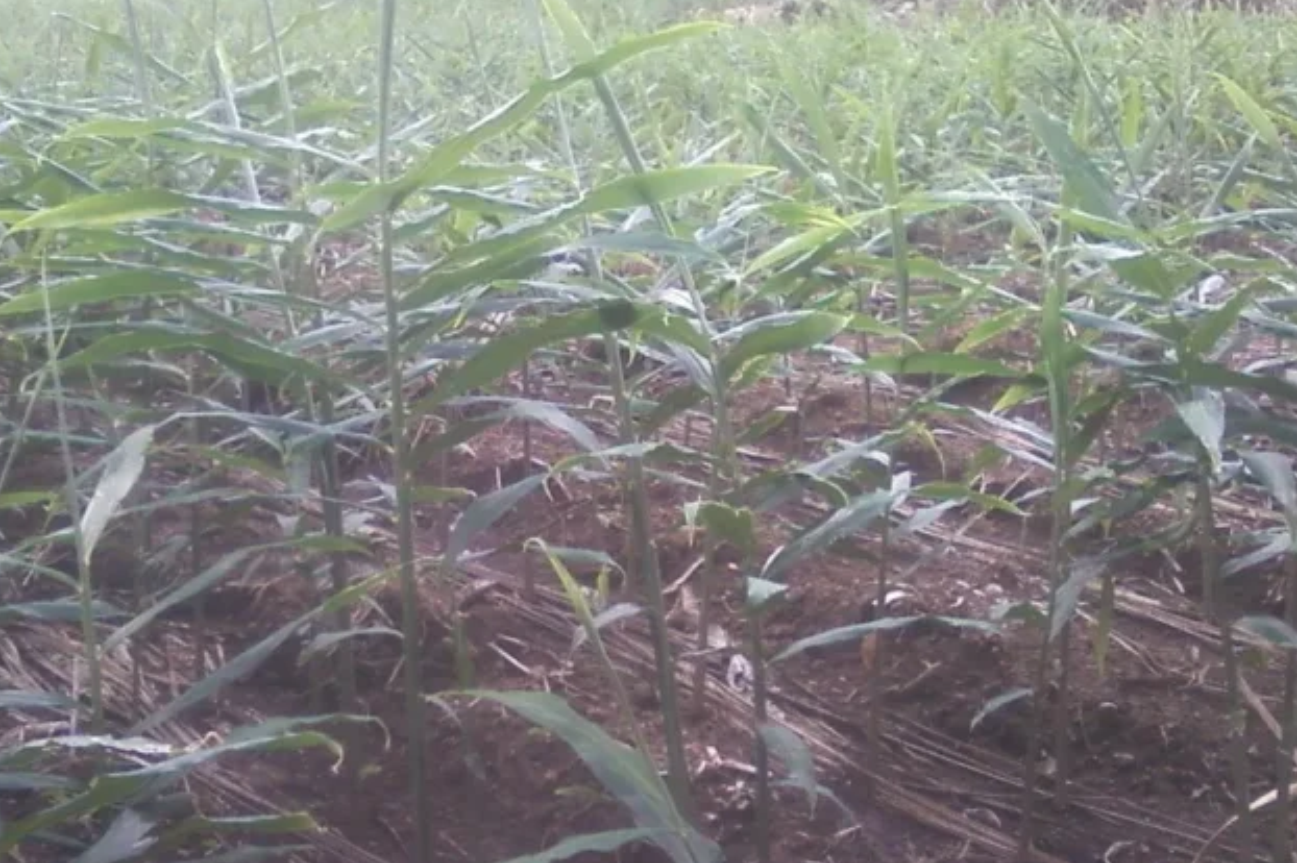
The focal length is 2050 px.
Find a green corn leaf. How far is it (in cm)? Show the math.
Position in the image: (249, 659)
Opposite edges: (132, 734), (382, 574)
Apparent size = √((382 − 132)² + (734 − 574)²) = 297 px
Real size ≈ 18.0 cm
Depth = focal length × real size ÷ apparent size = 2050 × 18.0 ÷ 297 = 124.2 cm
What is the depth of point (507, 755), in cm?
140.0
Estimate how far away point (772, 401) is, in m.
1.750
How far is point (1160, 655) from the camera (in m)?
1.464
